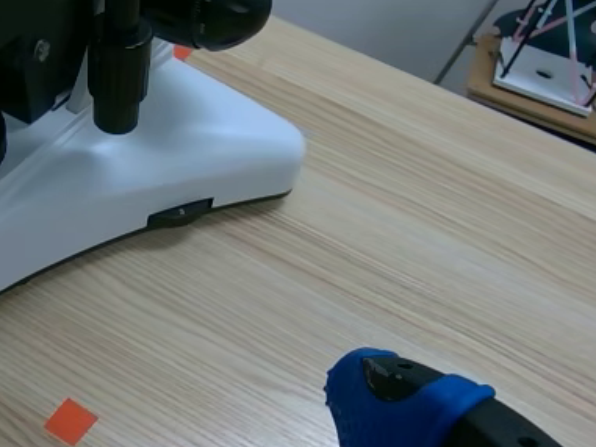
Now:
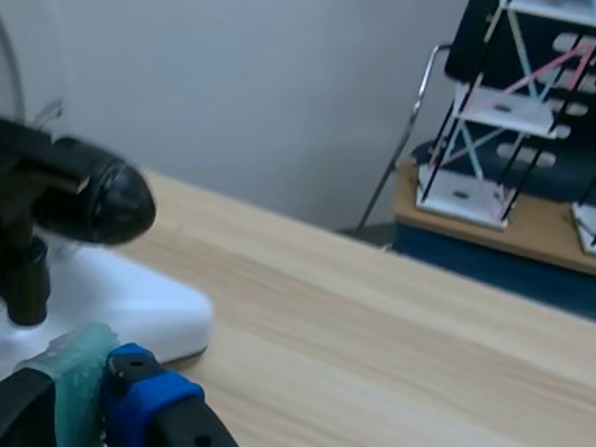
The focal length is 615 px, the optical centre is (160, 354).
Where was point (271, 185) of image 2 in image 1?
hidden
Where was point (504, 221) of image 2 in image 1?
[589, 106]
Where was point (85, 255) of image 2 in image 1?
[172, 69]
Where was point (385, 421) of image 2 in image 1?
[477, 286]
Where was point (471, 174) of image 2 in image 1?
[562, 50]
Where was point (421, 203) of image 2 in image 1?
[500, 79]
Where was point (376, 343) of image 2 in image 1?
[471, 204]
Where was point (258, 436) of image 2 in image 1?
[342, 289]
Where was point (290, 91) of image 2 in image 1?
out of view
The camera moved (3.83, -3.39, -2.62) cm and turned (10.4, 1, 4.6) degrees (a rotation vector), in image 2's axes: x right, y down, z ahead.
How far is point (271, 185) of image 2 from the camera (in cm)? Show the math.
Same point in image 1: hidden, so can't triangulate
Depth by eye ≈ 146.0 cm
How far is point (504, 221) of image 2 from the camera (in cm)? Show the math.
Same point in image 1: (589, 106)
Lens distortion: too large to triangulate
Depth by eye ≈ 105.0 cm
